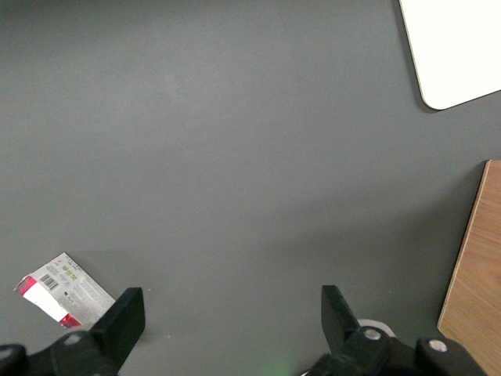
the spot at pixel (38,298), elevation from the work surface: 101 mm
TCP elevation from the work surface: 415 mm
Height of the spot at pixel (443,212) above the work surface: 0 mm
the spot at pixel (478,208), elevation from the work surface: 20 mm
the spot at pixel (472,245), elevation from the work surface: 36 mm
